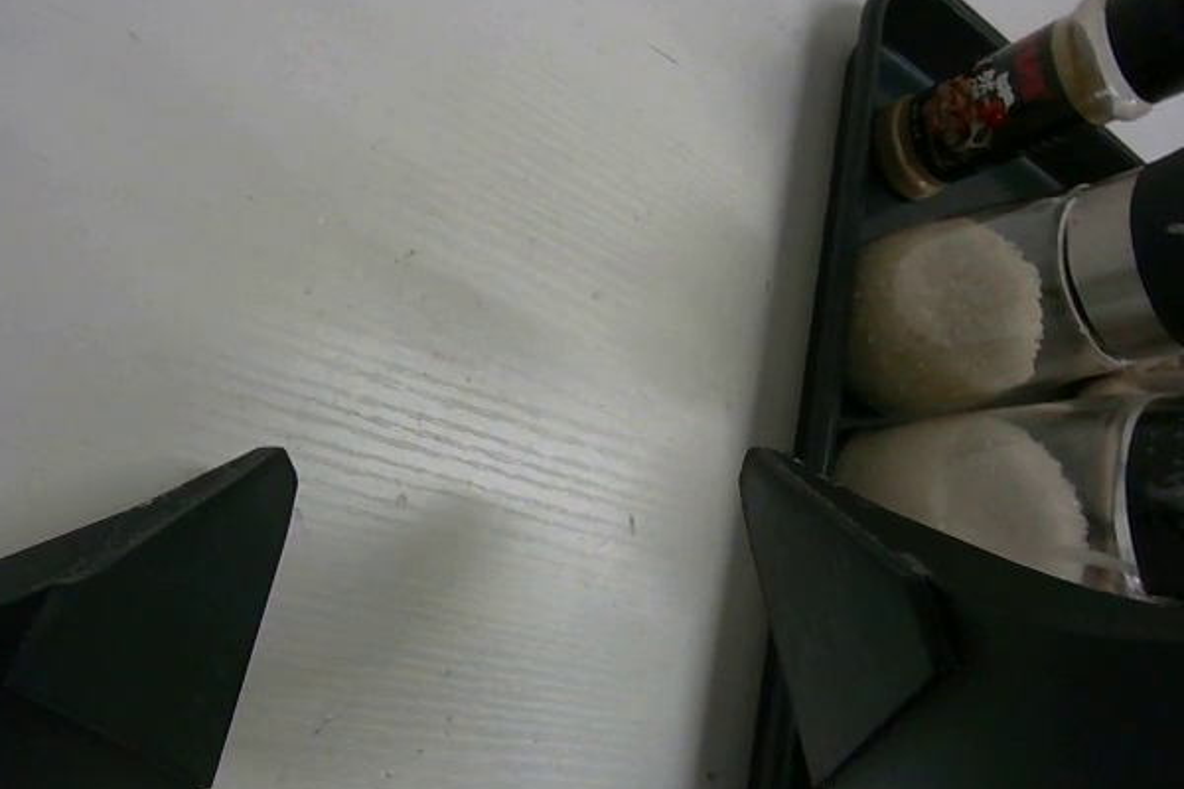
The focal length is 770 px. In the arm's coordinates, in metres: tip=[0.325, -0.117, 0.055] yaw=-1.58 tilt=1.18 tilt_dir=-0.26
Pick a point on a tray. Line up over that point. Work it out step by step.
Tray: at (849, 194)
Going straight down, the gripper lands at: (427, 485)
Gap right in the picture ≈ 0.134 m
Gap up in the picture ≈ 0.098 m
Picture right, in the arm's axes = (cos(yaw), sin(yaw)) = (cos(-1.58), sin(-1.58)) = (-0.009, -1.000)
Picture up, in the arm's axes = (-sin(yaw), cos(yaw)) = (1.000, -0.009)
Move = gap right × picture right + gap up × picture up = 0.134 × (-0.009, -1.000) + 0.098 × (1.000, -0.009) = (0.097, -0.135) m
Goal = tip + move = (0.325, -0.117) + (0.097, -0.135) = (0.422, -0.252) m
Distance to move = √(0.097² + (-0.135)²) = 0.166 m
Lined up already (within 0.02 m)? 0.166 ≥ 0.02, so no
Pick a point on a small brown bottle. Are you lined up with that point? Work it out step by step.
Small brown bottle: at (997, 95)
Going straight down, the gripper lands at: (427, 485)
Gap right in the picture ≈ 0.172 m
Gap up in the picture ≈ 0.130 m
Picture right, in the arm's axes = (cos(yaw), sin(yaw)) = (cos(-1.58), sin(-1.58)) = (-0.009, -1.000)
Picture up, in the arm's axes = (-sin(yaw), cos(yaw)) = (1.000, -0.009)
Move = gap right × picture right + gap up × picture up = 0.172 × (-0.009, -1.000) + 0.130 × (1.000, -0.009) = (0.128, -0.173) m
Goal = tip + move = (0.325, -0.117) + (0.128, -0.173) = (0.453, -0.290) m
Distance to move = √(0.128² + (-0.173)²) = 0.215 m
Lined up (within 0.02 m)? 0.215 ≥ 0.02, so no
